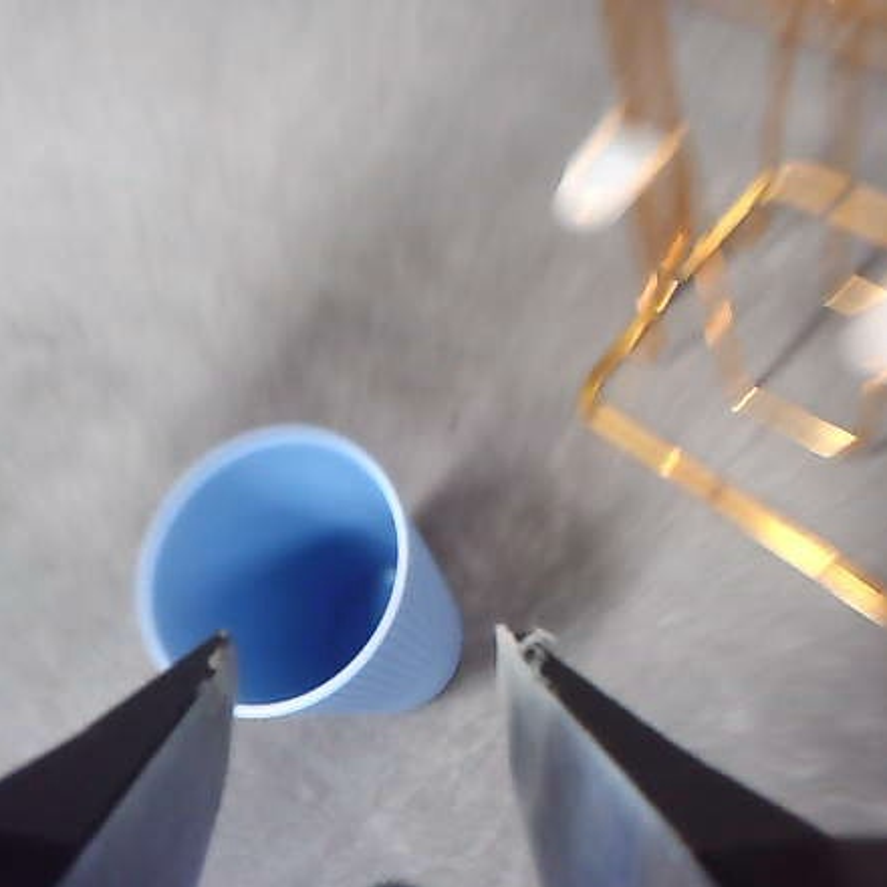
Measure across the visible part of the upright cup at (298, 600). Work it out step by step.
Real size ~ 8.2 cm
Edge pixels: (289, 425), (304, 711)
Size in the image = sqrt((304 - 289)**2 + (711 - 425)**2) = 286 px
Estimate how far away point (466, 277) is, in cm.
39.4
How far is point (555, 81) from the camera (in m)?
0.419
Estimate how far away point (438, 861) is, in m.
0.309
